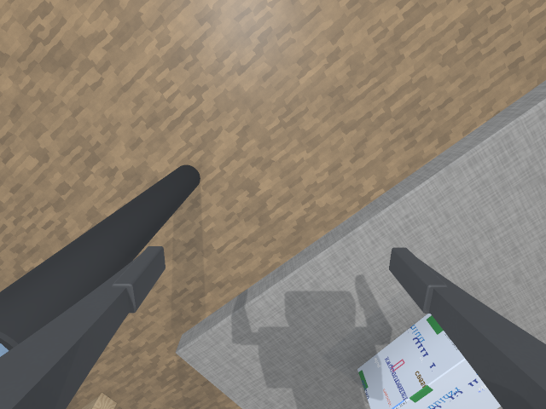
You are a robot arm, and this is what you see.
Going straight from the surface at (217,248) to the box seen at (423,373) covers 90.5 cm.
Going straight from the surface at (23,187) to the surface at (360,225) covers 120.8 cm.
Going straight from the surface at (251,38) to the surface at (233,111) covers 21.7 cm.
Going straight from the surface at (320,159) to the surface at (189,287) covers 71.3 cm.
The distance between the lens and the surface at (320,159) is 98.9 cm.
Between the surface at (360,225) and the surface at (233,111), the one closer to the camera is the surface at (360,225).
